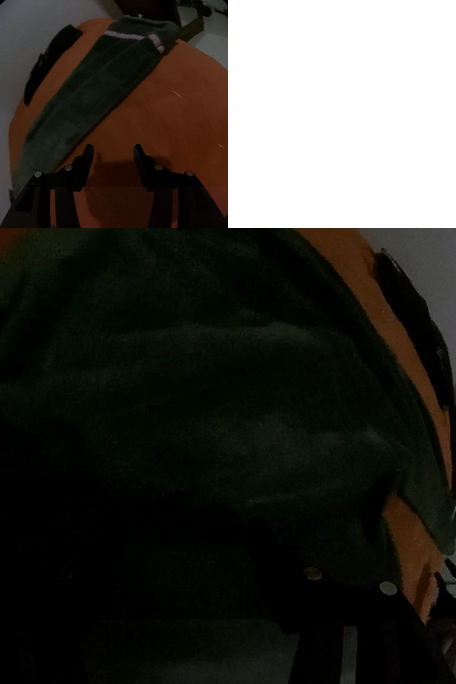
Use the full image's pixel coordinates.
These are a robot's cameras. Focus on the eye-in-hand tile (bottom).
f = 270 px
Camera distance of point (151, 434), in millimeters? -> Maybe 118 mm.
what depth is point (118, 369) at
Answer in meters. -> Around 0.109 m.
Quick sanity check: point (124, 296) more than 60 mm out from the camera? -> yes
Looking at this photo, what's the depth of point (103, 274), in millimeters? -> It's 108 mm away.
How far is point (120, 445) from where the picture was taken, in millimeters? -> 113 mm.
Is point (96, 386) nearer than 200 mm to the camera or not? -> yes
